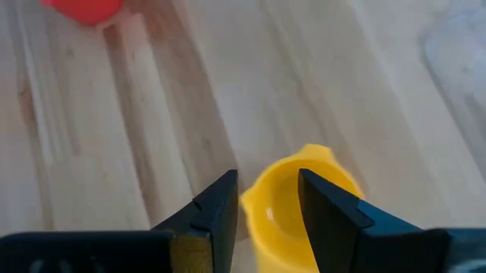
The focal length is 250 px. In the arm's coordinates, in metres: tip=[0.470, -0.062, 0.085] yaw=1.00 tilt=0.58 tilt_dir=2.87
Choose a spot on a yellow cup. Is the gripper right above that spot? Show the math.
Yellow cup: pixel (270, 203)
Spot straight below the gripper: (281, 181)
Gap right in the picture ≈ -0.009 m
Gap up in the picture ≈ -0.018 m
Picture right, in the arm's axes = (cos(yaw), sin(yaw)) = (cos(1.00), sin(1.00)) = (0.540, 0.841)
Picture up, in the arm's axes = (-sin(yaw), cos(yaw)) = (-0.841, 0.540)
Move = gap right * picture right + gap up * picture up = -0.009 * (0.540, 0.841) + (-0.018) * (-0.841, 0.540) = (0.010, -0.017) m
Goal = tip + move = (0.470, -0.062) + (0.010, -0.017) = (0.480, -0.079) m
Distance to move = sqrt(0.010^2 + (-0.017)^2) = 0.01972 m
Lined up (within 0.02 m)? 0.01972 < 0.02, so yes
